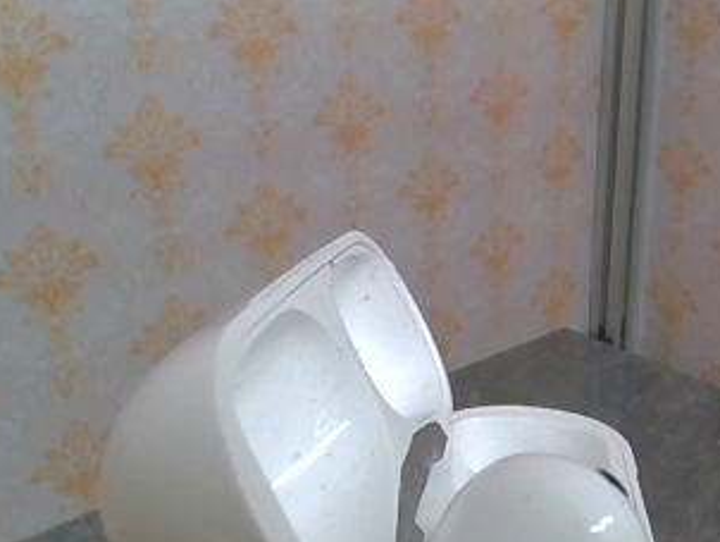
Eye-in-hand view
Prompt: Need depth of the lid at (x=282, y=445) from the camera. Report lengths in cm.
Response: 6.4 cm

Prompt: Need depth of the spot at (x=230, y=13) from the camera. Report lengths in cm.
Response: 59.0 cm

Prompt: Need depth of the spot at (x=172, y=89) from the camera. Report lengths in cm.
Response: 58.1 cm

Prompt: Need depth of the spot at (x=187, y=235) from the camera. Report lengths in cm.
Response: 61.0 cm

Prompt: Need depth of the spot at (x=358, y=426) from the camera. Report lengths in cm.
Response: 7.5 cm

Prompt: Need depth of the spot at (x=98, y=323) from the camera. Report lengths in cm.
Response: 58.9 cm

